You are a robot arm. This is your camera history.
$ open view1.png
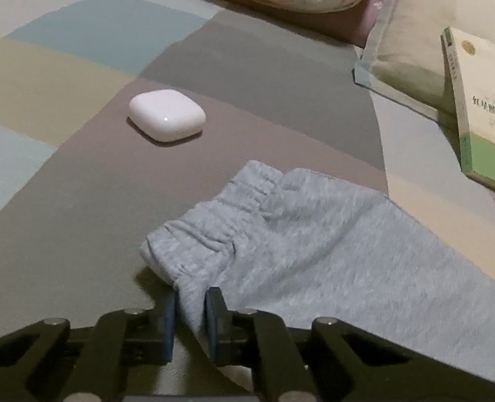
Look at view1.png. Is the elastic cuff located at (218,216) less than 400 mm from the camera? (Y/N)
Y.

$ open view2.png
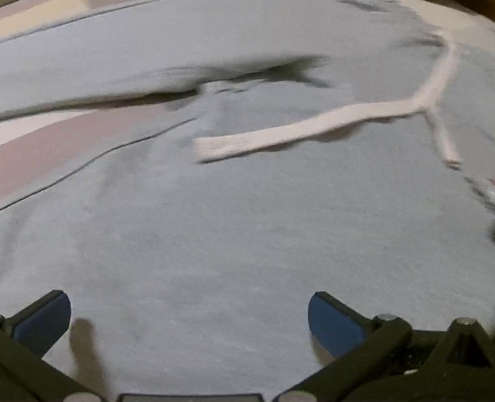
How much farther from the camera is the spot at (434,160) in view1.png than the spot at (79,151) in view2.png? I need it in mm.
142 mm.

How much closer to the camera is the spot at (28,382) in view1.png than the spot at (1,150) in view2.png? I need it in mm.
176 mm.

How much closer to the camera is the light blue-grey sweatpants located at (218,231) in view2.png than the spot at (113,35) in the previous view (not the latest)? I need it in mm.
164 mm.

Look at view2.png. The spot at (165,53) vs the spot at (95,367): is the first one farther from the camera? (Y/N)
Y.

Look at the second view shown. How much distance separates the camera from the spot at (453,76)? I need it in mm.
~329 mm.

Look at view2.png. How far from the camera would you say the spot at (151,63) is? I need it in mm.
~318 mm.

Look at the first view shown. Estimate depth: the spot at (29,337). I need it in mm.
~75 mm.

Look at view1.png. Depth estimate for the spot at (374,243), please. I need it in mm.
~199 mm.

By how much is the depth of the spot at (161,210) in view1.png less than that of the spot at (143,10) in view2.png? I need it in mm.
211 mm.

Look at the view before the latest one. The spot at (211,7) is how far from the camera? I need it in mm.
~539 mm.

